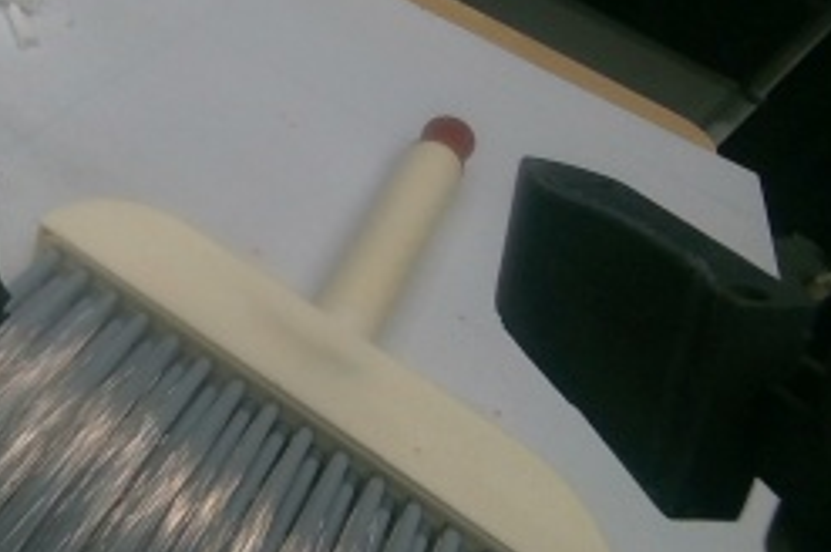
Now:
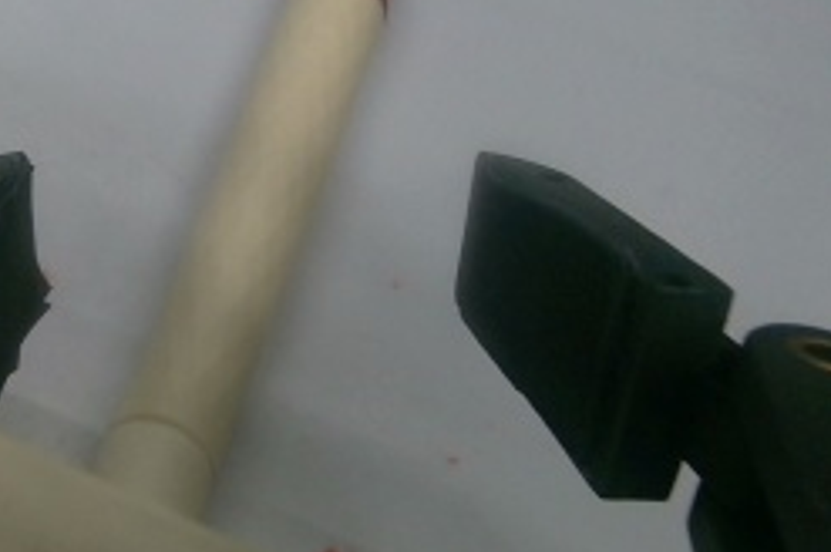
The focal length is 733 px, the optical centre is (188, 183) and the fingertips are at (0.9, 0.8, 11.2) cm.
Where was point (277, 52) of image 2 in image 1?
[402, 174]
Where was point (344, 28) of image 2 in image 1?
[444, 170]
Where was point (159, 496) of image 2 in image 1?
[352, 335]
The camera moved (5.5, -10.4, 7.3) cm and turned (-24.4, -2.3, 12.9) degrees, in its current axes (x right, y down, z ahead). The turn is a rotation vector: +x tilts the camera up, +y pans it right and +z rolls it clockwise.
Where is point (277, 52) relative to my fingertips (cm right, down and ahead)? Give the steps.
Match in image 1: (402, 174)
Lens distortion: small
With the camera's turn undone = (402, 174) rotated by (24.4, 2.3, -12.9) degrees = (416, -221)
Shift in y = -221 - 52 = -273 px
Pixels from centre = -221 - 183 = -404 px
Depth = (focal length × move down - pixels from centre × move ahead) / shift = (733 × (-10.4) - (-404) × 7.3) / (-273) = (-7623.2 - (-2949.2)) / (-273) = -4674 / (-273) = 17.1 cm
Right of the camera = (x - centre x) × depth / focal length = (277 - 188) × 17.1 / 733 = 2.1 cm
Down from the camera = (y - centre y) × depth / focal length = (52 - 183) × 17.1 / 733 = -3.1 cm
Offset = (right, down, depth) - fingertips = (2.1, -3.1, 17.1) - (0.9, 0.8, 11.2) = (1.2, -3.9, 5.9) cm
Would closing now pinch that exact spot? no
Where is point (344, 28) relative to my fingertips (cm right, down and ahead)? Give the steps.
Match in image 1: (444, 170)
Lens distortion: small
With the camera's turn undone = (444, 170) rotated by (24.4, 2.3, -12.9) degrees = (463, -239)
Shift in y = -239 - 28 = -267 px
Pixels from centre = -239 - 183 = -422 px
Depth = (focal length × move down - pixels from centre × move ahead) / shift = (733 × (-10.4) - (-422) × 7.3) / (-267) = (-7623.2 - (-3080.6)) / (-267) = -4542.6 / (-267) = 17.0 cm
Right of the camera = (x - centre x) × depth / focal length = (344 - 188) × 17.0 / 733 = 3.6 cm
Down from the camera = (y - centre y) × depth / focal length = (28 - 183) × 17.0 / 733 = -3.6 cm
Offset = (right, down, depth) - fingertips = (3.6, -3.6, 17.0) - (0.9, 0.8, 11.2) = (2.7, -4.4, 5.8) cm
Would closing now pinch that exact spot? no
